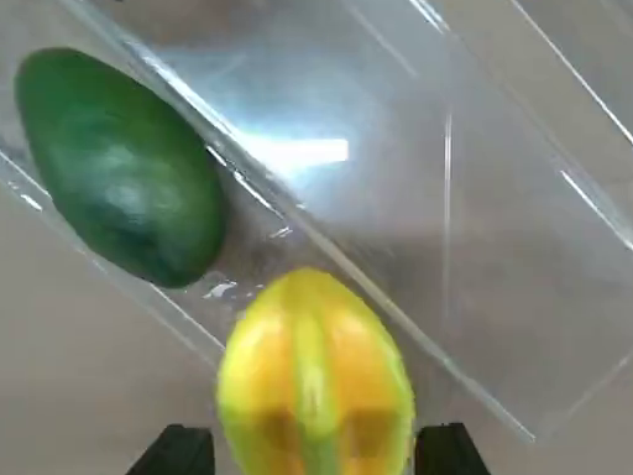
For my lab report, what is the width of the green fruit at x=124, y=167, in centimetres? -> Roughly 5.4cm.
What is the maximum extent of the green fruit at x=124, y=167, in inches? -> Looks like 3.8in.
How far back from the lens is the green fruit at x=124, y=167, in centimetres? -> Estimated at 15.6cm.
